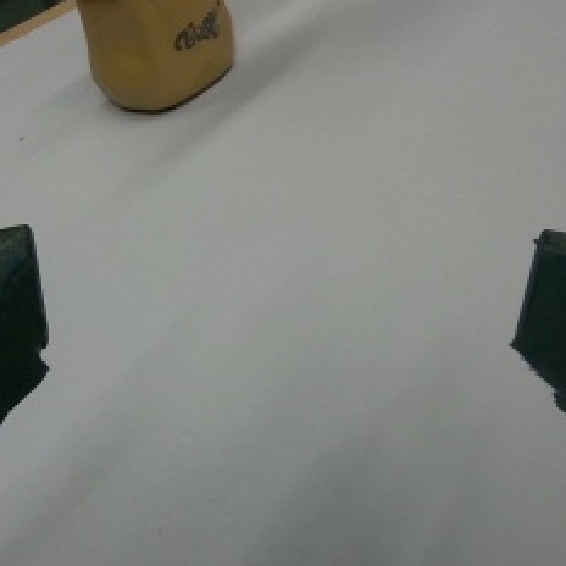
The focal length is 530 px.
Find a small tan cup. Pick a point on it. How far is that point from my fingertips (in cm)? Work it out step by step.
Where the fingertips would meet: at (267, 250), depth ≈ 10.8 cm
Small tan cup: at (154, 23), depth ≈ 25.9 cm
Forward = object depth − fingertip depth = 25.9 − 10.8 = 15.1 cm
Right of the fingertips ≈ -4.8 cm
Down from the fingertips ≈ -11.8 cm
Distance = √(forward² + right² + down²) = √(15.1² + (-4.8)² + (-11.8)²) = 19.8 cm
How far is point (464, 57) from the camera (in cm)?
28.1
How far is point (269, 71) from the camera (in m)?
0.306
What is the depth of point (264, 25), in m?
0.356
